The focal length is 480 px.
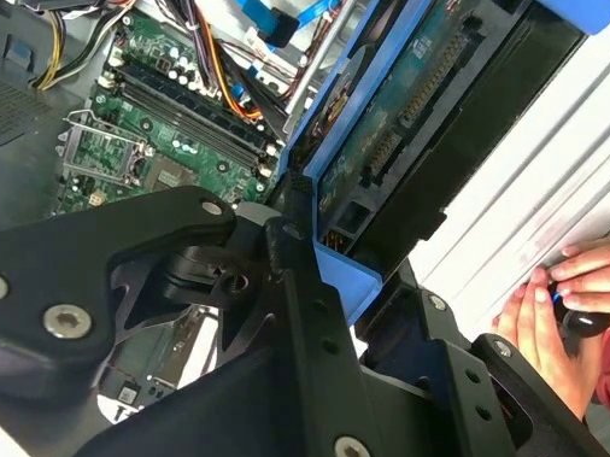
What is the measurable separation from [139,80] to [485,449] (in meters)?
0.39

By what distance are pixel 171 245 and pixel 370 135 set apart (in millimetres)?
59

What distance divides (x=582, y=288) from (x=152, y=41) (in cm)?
43.5

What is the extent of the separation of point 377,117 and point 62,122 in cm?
36.0

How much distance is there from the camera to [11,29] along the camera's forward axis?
1.328ft

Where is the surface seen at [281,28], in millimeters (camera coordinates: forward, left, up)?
(329, 16, 136)

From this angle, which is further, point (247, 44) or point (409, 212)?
point (247, 44)

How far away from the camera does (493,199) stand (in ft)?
1.48

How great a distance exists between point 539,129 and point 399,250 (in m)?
0.36

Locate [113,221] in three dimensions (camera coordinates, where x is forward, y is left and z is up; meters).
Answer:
(0.088, 0.035, 0.001)

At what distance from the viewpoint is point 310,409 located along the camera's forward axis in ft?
0.21

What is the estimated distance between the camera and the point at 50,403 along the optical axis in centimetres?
6.3

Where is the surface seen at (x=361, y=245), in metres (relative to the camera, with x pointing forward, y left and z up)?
(0.123, -0.014, -0.004)

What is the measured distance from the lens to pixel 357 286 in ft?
0.40

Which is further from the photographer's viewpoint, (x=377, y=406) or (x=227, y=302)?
(x=227, y=302)

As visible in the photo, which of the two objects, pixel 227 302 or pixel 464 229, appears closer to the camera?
pixel 227 302

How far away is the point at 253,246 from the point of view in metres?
0.11

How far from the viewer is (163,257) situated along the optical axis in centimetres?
9.7

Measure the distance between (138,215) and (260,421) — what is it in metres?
0.05

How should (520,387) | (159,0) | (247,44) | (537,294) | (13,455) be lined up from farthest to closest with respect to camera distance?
1. (537,294)
2. (159,0)
3. (247,44)
4. (520,387)
5. (13,455)

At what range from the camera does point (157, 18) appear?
387mm

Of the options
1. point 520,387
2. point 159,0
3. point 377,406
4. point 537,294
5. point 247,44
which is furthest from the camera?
point 537,294

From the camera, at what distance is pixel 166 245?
0.304 feet
